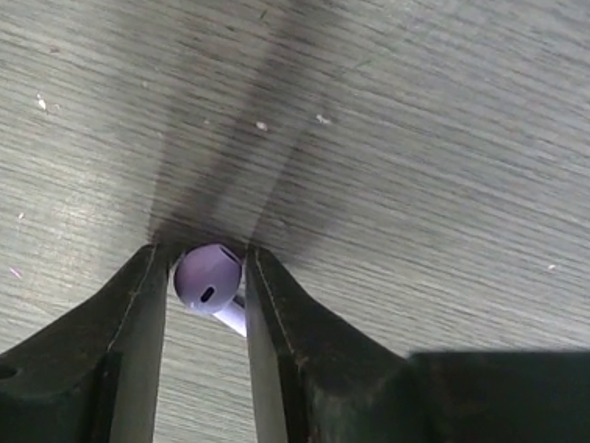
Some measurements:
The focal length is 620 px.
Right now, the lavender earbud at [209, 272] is 0.2 in from the gripper tips.
